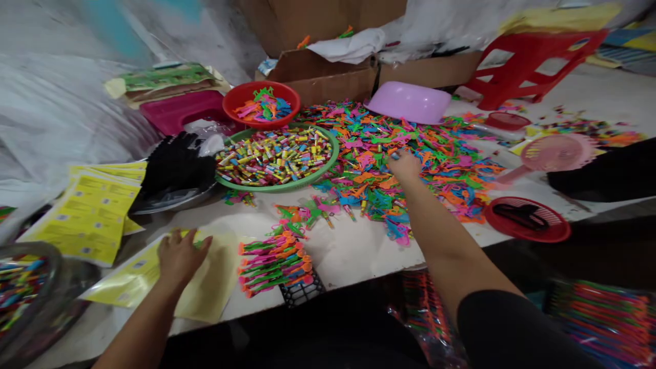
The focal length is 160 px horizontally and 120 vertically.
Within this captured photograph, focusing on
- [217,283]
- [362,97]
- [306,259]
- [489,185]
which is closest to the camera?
[306,259]

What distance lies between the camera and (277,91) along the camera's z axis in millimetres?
521

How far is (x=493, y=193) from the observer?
458 mm

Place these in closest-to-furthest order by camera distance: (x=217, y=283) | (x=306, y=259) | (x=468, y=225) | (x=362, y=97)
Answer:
(x=306, y=259) → (x=217, y=283) → (x=468, y=225) → (x=362, y=97)

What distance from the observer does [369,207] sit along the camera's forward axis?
44.9 centimetres

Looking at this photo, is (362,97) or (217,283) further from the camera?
(362,97)

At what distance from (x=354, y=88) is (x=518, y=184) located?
0.730 meters

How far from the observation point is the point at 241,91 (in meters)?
0.488

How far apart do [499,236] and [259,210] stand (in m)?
0.623

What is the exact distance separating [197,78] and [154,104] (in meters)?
0.159

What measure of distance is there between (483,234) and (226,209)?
69.1cm

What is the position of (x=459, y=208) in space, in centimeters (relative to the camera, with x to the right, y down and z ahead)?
(36.2, 8.2, 42.2)

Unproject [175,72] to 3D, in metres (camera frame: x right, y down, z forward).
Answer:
(-0.407, -0.416, 0.453)

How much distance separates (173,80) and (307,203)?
0.584m

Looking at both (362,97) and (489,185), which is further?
(362,97)

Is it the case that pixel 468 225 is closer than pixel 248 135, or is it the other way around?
pixel 468 225

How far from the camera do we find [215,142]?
0.480m

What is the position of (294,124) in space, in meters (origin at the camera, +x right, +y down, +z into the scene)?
(-0.091, -0.282, 0.569)

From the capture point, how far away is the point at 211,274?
0.375 metres

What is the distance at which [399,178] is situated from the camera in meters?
0.356

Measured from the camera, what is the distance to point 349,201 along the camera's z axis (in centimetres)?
45.6

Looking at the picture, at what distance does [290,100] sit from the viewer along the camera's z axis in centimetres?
52.0

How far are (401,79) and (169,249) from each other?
107.1 cm
